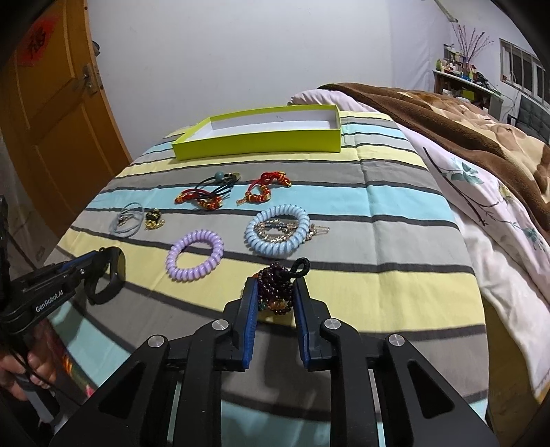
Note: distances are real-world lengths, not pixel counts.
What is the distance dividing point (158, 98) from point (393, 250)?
1421 mm

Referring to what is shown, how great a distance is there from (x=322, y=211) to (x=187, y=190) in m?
0.166

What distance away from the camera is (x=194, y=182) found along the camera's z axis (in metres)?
0.269

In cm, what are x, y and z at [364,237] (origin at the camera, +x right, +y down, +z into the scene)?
(7.4, 0.5, 16.2)

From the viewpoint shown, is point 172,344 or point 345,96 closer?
point 172,344

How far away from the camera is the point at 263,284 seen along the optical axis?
11.4 centimetres

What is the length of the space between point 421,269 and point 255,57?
1.408 meters

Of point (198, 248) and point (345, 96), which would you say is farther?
point (345, 96)

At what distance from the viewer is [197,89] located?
3.356 feet

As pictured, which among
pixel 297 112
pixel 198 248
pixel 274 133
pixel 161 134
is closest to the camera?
pixel 198 248

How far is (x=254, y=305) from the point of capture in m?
0.092

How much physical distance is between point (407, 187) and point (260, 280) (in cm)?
18.5

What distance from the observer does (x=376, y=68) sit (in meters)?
1.161

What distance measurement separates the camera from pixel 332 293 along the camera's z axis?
13.4 cm

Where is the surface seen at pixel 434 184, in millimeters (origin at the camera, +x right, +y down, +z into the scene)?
(190, -54, 193)

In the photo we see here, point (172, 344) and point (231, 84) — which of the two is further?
point (231, 84)

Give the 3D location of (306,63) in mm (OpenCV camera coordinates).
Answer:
(218, -1113, 1074)

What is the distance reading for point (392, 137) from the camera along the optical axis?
286 mm

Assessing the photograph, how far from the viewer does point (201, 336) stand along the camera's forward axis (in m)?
0.066

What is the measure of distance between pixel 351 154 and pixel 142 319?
11.74 inches

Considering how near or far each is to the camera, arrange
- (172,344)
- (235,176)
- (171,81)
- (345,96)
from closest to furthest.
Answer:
(172,344) < (235,176) < (345,96) < (171,81)

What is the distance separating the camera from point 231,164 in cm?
28.6

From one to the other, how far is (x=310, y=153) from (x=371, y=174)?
0.304 ft
